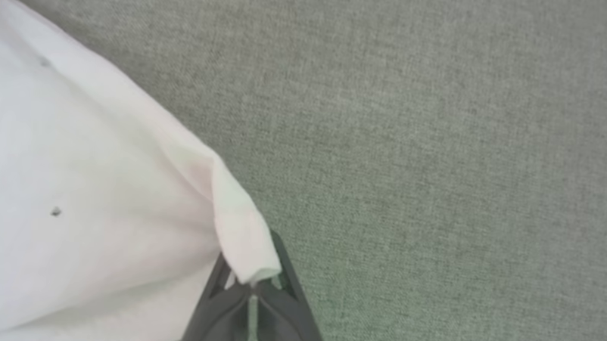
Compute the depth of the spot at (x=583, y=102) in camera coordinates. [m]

0.172 m.

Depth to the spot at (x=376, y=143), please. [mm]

148 mm.

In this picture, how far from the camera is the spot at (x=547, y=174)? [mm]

161 mm.

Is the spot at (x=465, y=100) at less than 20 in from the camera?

Yep.

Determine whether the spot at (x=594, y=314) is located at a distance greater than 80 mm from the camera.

Yep.

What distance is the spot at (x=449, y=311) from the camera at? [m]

0.142 m.

